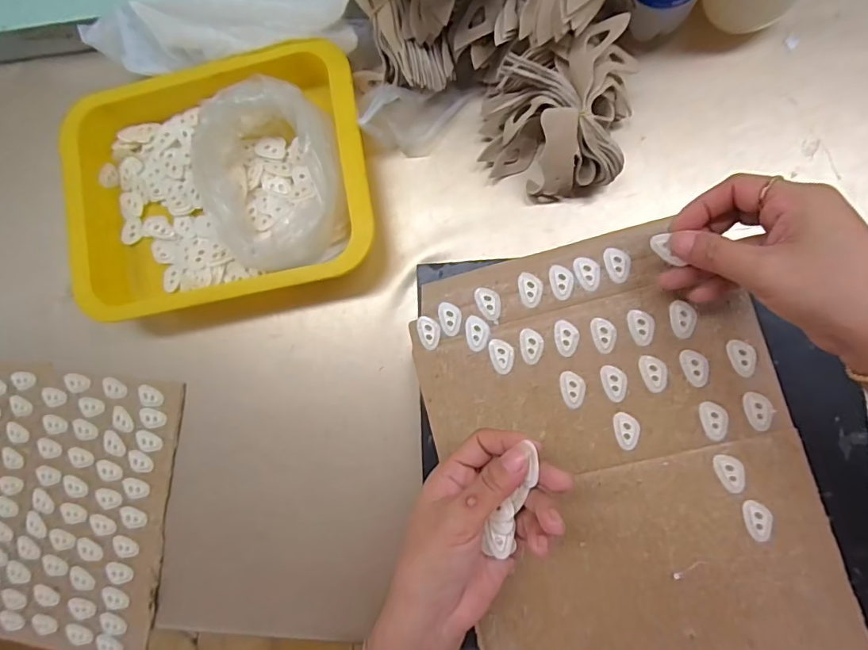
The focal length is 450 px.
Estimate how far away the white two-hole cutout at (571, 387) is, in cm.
32.6
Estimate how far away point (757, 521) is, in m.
0.299
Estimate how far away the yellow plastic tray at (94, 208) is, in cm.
37.9
